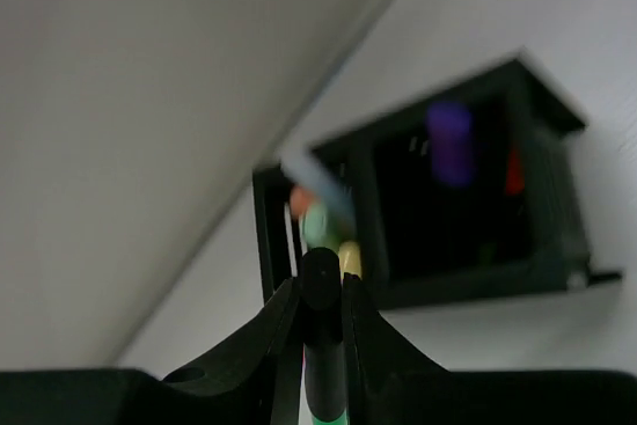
### Please work out how wide the purple-capped highlighter is. Round it.
2 centimeters

### From end to end, how long is the purple-capped highlighter? Round it.
4 centimeters

### In this picture, how far from the camera is the purple-capped highlighter? Round it.
22 centimeters

